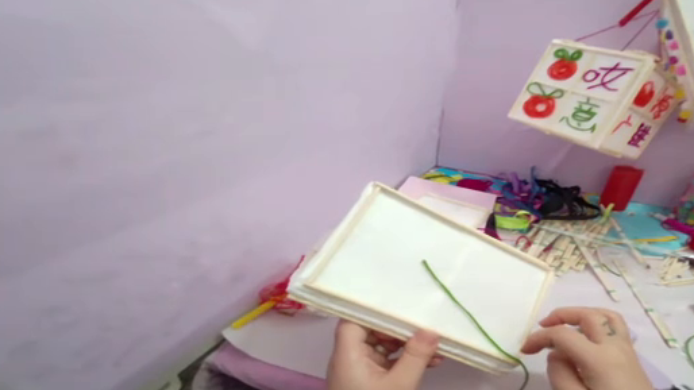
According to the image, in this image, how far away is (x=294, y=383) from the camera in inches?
15.61

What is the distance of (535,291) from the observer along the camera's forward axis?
34.5 centimetres

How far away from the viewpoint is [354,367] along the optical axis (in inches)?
11.46

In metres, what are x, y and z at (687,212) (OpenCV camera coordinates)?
(0.587, 0.035, 0.613)

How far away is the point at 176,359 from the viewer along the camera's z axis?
1.270 ft

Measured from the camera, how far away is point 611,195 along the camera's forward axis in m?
0.669

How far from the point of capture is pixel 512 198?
2.258 feet

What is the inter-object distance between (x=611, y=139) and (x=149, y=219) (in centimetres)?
50.7

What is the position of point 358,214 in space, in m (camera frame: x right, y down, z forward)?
(0.011, 0.021, 0.339)

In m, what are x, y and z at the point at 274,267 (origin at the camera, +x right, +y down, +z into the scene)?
(-0.068, 0.099, 0.465)

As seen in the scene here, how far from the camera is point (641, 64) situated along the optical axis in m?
0.449

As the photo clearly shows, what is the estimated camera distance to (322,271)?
31.4cm

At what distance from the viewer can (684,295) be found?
1.433ft

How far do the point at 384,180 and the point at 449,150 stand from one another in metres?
0.276
